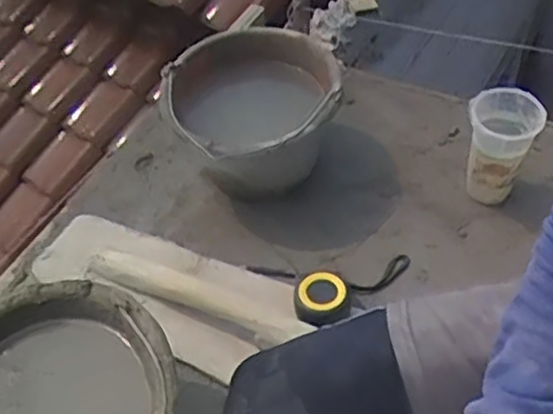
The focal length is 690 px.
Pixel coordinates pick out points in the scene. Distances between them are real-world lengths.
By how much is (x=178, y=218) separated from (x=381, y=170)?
292mm

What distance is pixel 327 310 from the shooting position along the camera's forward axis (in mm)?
816

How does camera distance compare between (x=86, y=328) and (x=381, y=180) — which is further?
(x=381, y=180)

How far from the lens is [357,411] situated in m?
0.47

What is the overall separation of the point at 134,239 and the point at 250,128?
0.781ft

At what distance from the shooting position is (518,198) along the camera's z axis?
3.213 feet

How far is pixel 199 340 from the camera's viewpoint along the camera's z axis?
2.683 ft

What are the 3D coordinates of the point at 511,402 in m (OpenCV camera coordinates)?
(0.144, 0.120, 0.419)

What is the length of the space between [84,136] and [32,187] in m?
0.27

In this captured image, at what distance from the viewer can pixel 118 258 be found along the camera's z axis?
87.3 centimetres

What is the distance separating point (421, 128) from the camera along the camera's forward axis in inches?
41.57

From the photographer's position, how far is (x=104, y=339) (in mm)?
720

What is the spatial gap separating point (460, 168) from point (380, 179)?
12.5 centimetres

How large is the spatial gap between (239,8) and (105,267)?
1824 millimetres

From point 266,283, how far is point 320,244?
0.10 metres

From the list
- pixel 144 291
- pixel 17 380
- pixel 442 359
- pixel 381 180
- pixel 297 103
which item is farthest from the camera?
pixel 297 103

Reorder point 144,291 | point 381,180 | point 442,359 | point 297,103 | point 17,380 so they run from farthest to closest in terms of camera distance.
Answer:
1. point 297,103
2. point 381,180
3. point 144,291
4. point 17,380
5. point 442,359

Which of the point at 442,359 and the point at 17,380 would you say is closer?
the point at 442,359

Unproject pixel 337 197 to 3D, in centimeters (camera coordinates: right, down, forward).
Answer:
(8.4, -1.3, 95.1)

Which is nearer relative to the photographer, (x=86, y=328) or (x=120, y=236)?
(x=86, y=328)

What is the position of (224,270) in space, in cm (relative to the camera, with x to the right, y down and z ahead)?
(-6.8, 8.2, 89.6)

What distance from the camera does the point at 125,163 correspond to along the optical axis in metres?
1.02

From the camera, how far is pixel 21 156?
2508 millimetres
